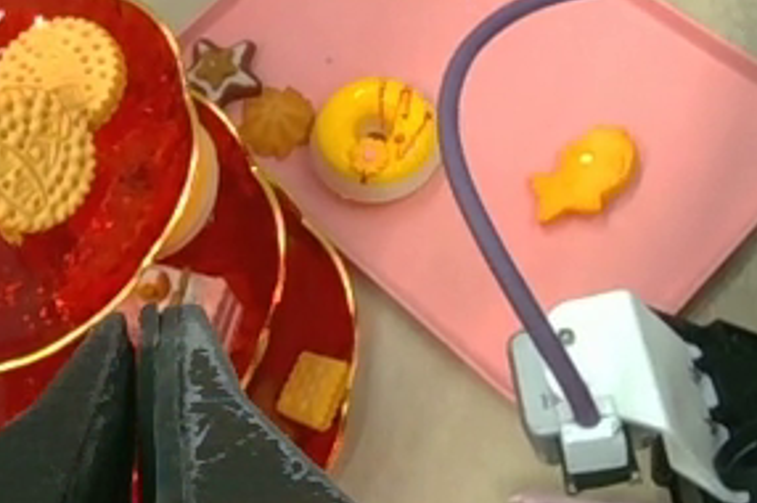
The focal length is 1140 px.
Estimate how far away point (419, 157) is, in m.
0.584
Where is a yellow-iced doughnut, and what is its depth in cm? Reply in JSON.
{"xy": [379, 117], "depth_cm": 59.5}
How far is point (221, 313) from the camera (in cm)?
44.6
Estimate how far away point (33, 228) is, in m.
0.372
